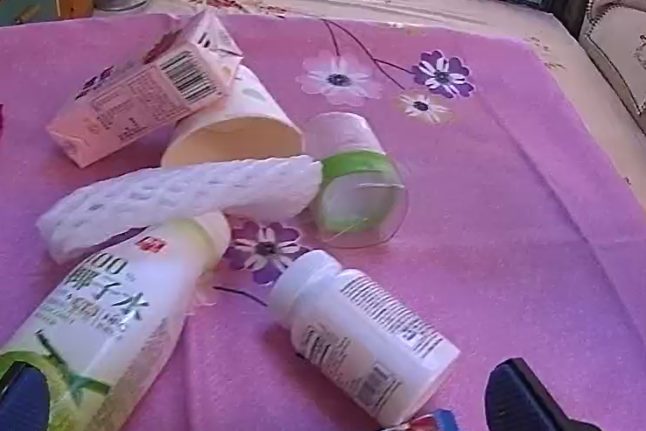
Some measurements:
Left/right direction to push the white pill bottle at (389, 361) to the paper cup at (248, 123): left.
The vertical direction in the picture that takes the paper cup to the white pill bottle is down.
